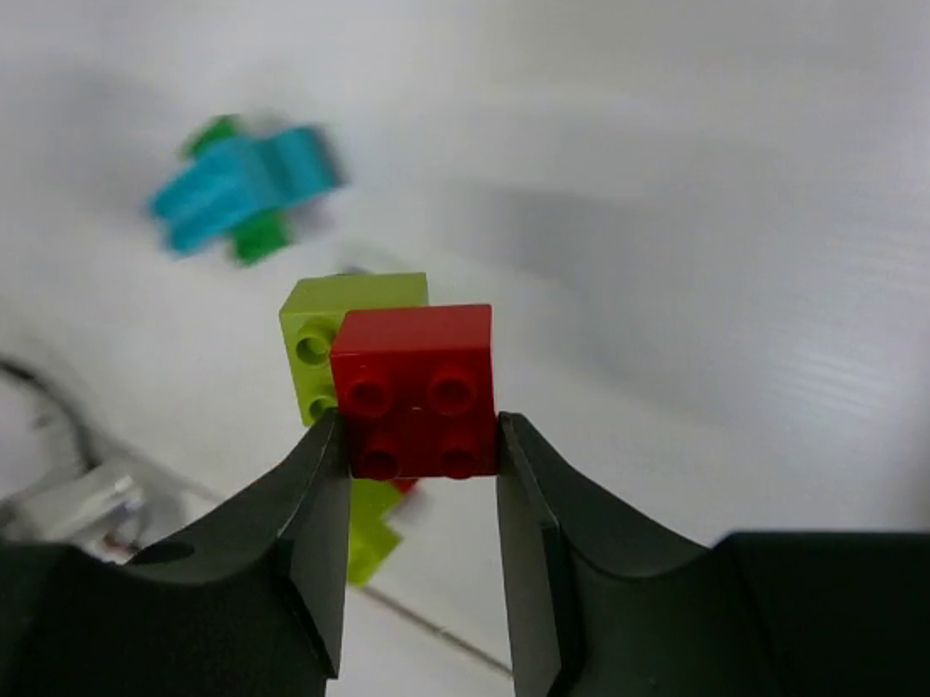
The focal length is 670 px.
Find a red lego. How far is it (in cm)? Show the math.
Position in the image: (413, 374)
Endpoints: (410, 308), (415, 476)
Apparent span = √((415 - 410)² + (476 - 308)²) = 168 px
Physical span ≈ 3.5 cm
Distance from the camera = focal length · physical span / apparent span = 670 · 3.5 / 168 = 14.0 cm
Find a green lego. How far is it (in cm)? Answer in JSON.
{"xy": [259, 239], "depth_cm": 29.3}
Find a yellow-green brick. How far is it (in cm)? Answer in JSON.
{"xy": [318, 303], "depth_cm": 15.0}
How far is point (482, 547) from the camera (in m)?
0.353
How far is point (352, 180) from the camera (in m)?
0.314
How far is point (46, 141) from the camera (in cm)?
44.3
